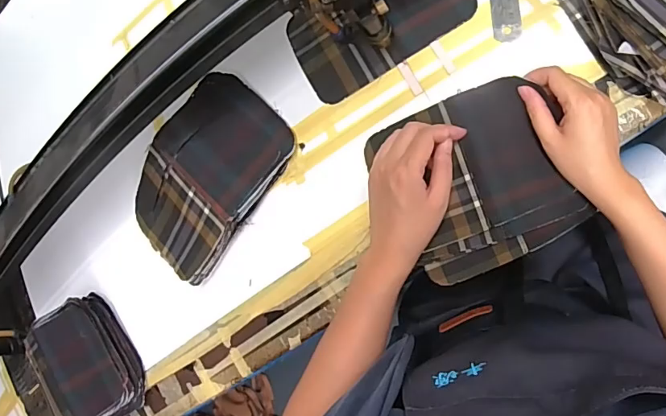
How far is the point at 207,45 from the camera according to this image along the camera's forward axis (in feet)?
1.327

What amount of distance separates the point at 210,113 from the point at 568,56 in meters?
0.381

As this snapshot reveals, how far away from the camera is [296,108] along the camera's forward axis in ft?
1.751

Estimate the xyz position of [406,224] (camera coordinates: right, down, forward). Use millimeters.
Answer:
(65, 14, 436)

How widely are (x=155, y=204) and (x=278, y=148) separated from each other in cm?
16.3

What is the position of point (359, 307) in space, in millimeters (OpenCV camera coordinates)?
(22, 91, 454)

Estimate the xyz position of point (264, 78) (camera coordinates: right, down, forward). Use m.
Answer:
(-0.084, -0.144, 0.554)

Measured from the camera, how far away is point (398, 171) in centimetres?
43.0

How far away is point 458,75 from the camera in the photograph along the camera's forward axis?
0.473 meters

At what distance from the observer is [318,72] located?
528 mm

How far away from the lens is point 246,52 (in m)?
0.566

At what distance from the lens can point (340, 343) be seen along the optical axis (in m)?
0.454

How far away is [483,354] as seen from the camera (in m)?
0.338

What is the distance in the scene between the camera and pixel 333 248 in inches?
20.00

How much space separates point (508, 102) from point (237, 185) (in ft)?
0.921
